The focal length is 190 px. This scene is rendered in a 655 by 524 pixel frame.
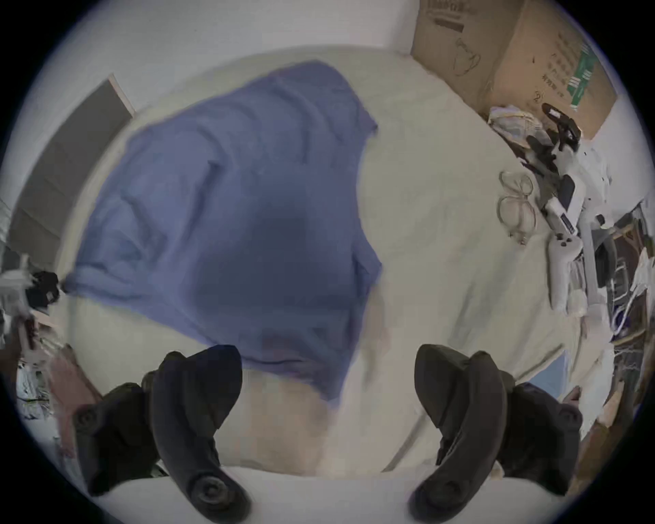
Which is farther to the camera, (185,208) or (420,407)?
(185,208)

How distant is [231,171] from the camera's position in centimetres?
19.7

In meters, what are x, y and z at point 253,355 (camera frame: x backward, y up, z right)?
(-0.160, -0.088, -0.069)

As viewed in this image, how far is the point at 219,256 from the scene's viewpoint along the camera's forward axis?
202mm

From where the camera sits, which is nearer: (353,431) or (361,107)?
(353,431)

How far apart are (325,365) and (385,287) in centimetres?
8.0

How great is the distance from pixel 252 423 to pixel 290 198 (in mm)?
216

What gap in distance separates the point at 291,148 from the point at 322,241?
12.9 cm

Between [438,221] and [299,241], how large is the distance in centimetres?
14.0

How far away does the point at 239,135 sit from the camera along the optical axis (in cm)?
22.6

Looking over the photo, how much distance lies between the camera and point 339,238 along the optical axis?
0.169 meters

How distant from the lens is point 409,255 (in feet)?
0.540

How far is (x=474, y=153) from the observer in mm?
214

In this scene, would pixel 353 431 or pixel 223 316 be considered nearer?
pixel 353 431

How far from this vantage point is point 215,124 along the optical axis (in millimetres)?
236

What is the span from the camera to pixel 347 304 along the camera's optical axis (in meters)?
0.152

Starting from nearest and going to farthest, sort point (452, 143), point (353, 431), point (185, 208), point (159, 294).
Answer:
1. point (353, 431)
2. point (159, 294)
3. point (185, 208)
4. point (452, 143)

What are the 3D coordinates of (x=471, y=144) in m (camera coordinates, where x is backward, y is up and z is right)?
(-0.220, 0.193, 0.237)

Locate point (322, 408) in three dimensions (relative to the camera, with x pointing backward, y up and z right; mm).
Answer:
(-127, -117, -4)

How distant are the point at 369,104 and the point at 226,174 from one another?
24.7 cm

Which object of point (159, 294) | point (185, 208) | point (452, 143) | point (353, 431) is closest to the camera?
point (353, 431)

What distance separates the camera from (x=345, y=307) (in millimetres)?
151

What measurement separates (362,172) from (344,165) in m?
0.021
